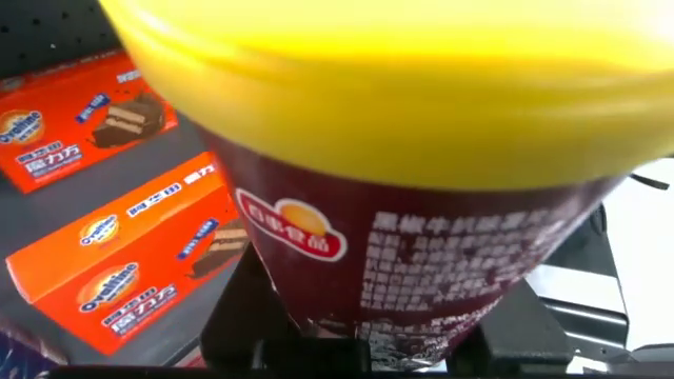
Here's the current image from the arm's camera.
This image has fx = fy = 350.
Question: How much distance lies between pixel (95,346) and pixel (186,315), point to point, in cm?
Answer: 6.3

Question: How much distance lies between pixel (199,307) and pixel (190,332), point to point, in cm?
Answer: 2.0

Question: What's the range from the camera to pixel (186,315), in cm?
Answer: 27.8

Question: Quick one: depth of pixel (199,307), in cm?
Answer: 28.4

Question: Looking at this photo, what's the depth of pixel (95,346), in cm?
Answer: 24.0

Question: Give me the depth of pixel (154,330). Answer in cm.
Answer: 26.7

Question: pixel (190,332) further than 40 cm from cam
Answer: no

